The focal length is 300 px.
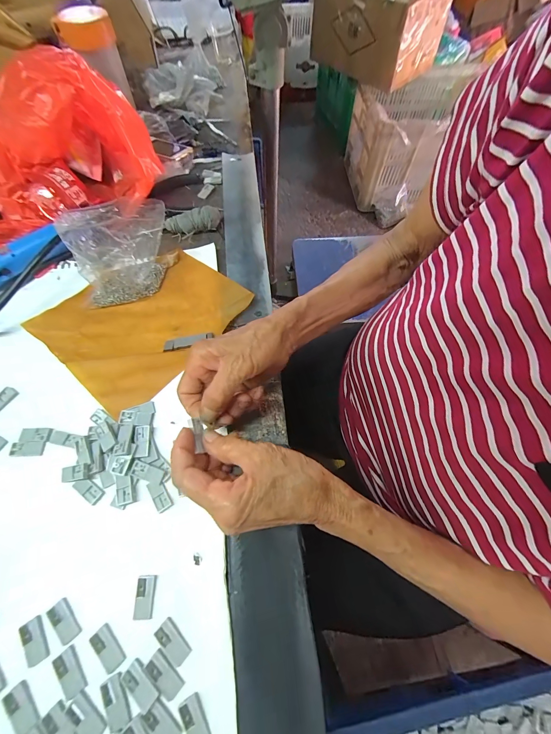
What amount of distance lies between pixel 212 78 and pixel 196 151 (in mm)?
231

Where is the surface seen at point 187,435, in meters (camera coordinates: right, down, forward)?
(-0.066, 0.051, 0.220)

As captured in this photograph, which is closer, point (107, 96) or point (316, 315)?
point (316, 315)

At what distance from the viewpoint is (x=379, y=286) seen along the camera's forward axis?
0.332m

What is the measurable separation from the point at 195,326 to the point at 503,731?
1.689 ft

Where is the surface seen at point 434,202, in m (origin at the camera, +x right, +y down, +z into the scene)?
(0.135, -0.141, 0.251)

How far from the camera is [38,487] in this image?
0.268m

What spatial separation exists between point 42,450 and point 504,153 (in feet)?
1.396

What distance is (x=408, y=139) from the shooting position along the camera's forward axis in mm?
1160

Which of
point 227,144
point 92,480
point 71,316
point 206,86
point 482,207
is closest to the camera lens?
point 482,207

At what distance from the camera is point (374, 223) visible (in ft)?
4.709

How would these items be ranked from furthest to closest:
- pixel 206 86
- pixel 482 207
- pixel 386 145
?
pixel 386 145 → pixel 206 86 → pixel 482 207

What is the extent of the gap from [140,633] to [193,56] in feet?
2.956

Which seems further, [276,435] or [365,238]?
[365,238]

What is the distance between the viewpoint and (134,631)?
0.717 ft

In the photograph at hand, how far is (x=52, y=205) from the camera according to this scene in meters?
0.405

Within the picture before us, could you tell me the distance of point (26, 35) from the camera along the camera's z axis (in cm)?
48.0

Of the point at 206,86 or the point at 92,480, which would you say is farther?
the point at 206,86

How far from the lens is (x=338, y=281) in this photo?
302 millimetres

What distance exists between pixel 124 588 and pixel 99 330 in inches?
10.11

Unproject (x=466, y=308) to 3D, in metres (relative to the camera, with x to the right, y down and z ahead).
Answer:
(0.123, -0.038, 0.190)

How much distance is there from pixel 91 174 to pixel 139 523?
479 mm

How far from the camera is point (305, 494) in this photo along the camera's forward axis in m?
0.191
